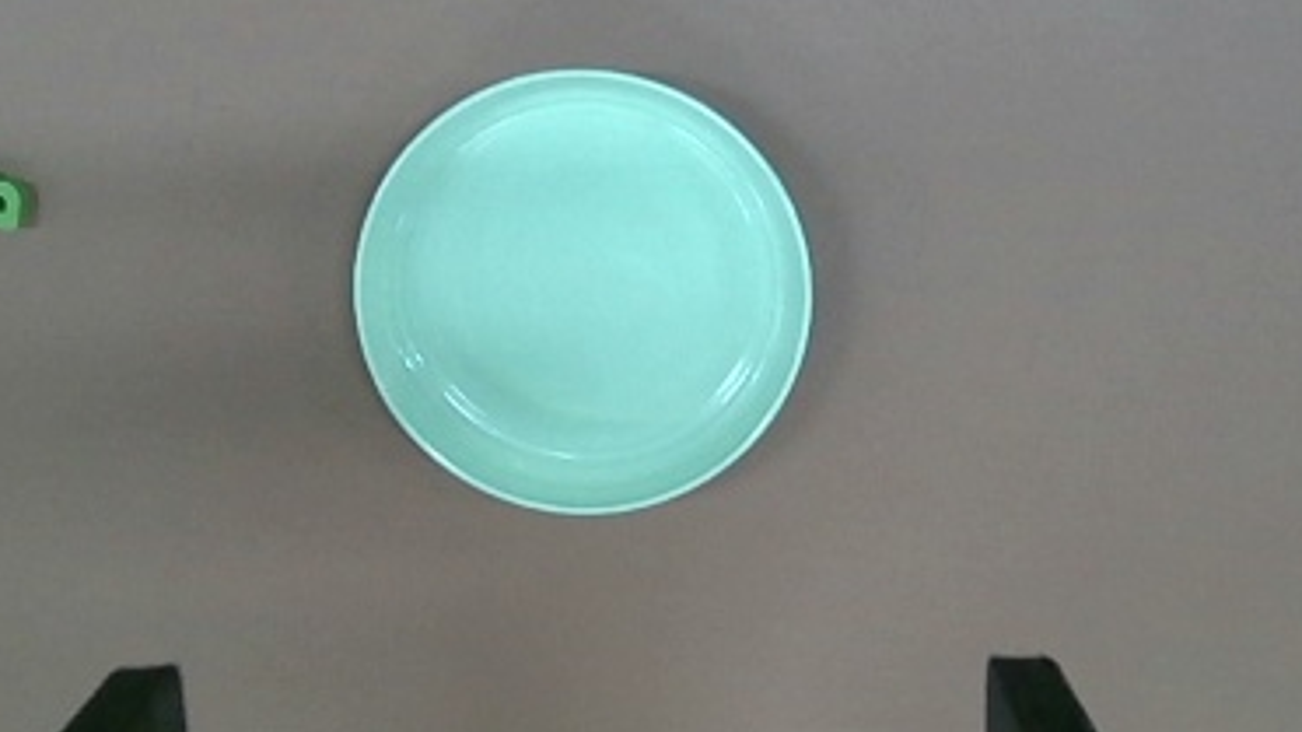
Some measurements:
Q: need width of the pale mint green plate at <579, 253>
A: The pale mint green plate at <579, 253> measures 198 millimeters across.
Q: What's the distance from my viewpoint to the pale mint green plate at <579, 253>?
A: The pale mint green plate at <579, 253> has a depth from the camera of 606 millimeters.
